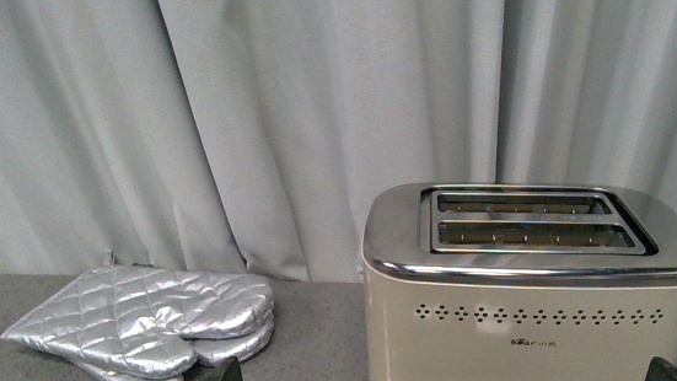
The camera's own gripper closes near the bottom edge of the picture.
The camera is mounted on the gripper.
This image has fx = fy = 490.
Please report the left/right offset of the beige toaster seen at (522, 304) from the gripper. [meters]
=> Roughly 0.078 metres to the right.
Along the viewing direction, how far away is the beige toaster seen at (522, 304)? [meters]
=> I'd say 0.328 metres.
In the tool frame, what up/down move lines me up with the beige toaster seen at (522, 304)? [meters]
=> It's 0.120 metres down in the gripper's frame.
